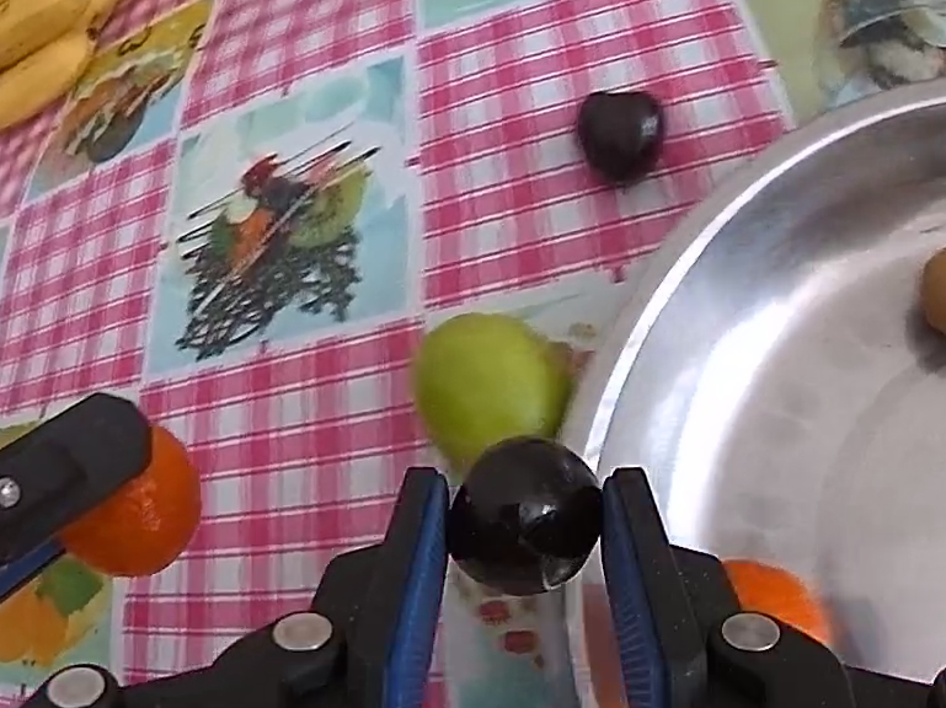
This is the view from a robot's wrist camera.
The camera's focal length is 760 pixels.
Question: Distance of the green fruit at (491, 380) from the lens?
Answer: About 7.1 in.

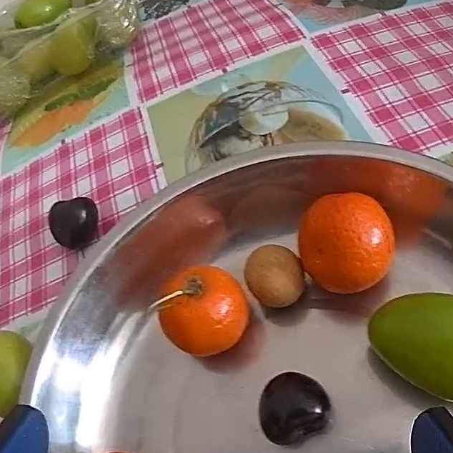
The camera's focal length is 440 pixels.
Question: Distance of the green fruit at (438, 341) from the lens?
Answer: About 5.3 in.

